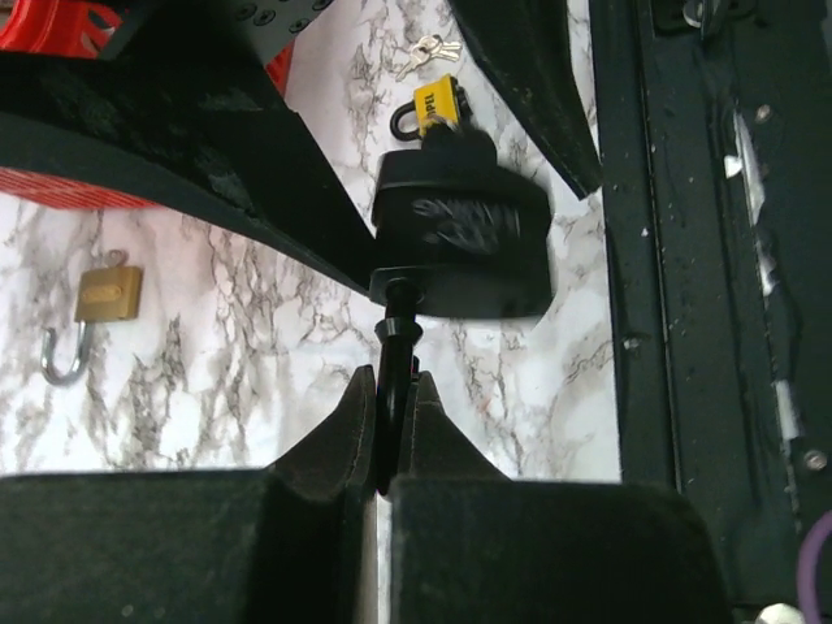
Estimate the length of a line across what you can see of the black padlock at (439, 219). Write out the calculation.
Actual span ≈ 5.3 cm
Edge pixels: (373, 219), (550, 219)
Apparent span = 550 - 373 = 177 px
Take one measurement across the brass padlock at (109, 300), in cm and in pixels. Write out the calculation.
Actual span ≈ 5.1 cm
Edge pixels: (109, 268), (109, 320)
Apparent span = 320 - 268 = 52 px
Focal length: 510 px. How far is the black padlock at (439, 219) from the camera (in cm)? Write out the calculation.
Depth = focal length * actual span / apparent span = 510 * 5.3 / 177 = 15.3 cm
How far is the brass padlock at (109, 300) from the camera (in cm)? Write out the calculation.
Depth = focal length * actual span / apparent span = 510 * 5.1 / 52 = 50.0 cm
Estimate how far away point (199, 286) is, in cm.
47.0
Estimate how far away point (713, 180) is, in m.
0.365
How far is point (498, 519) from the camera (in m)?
0.032
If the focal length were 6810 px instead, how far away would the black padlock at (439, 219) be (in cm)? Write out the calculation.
Depth = focal length * actual span / apparent span = 6810 * 5.3 / 177 = 203.9 cm
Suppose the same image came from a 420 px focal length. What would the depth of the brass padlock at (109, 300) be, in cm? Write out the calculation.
Depth = focal length * actual span / apparent span = 420 * 5.1 / 52 = 41.2 cm
